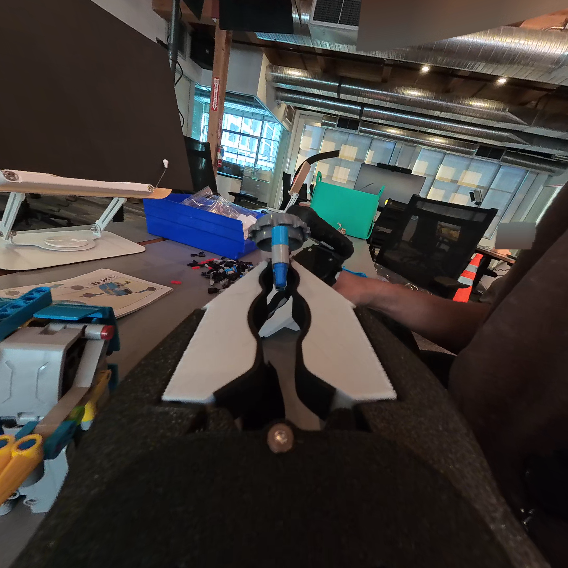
Q1. How far from the camera would you say the spot at (294,88) is in cm?
A1. about 496.3 centimeters

Q2. Work out how far the spot at (366,88) is from the spot at (294,88). In cm, please.
A2. about 153.8 centimeters

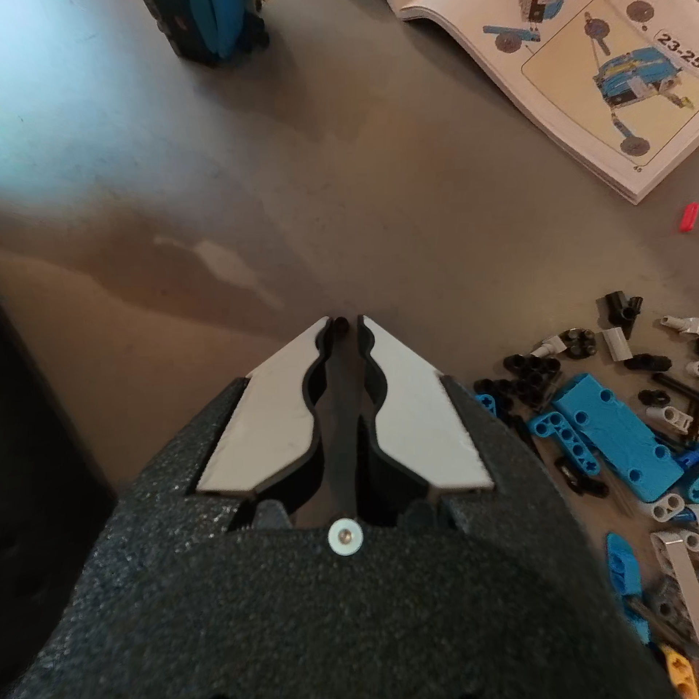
Q3. How far from the camera would you say the spot at (134,289) is in cm?
A3. about 16.3 centimeters

Q4. Work out how far the spot at (272,444) is from the spot at (134,289). In cm, please.
A4. about 14.7 centimeters

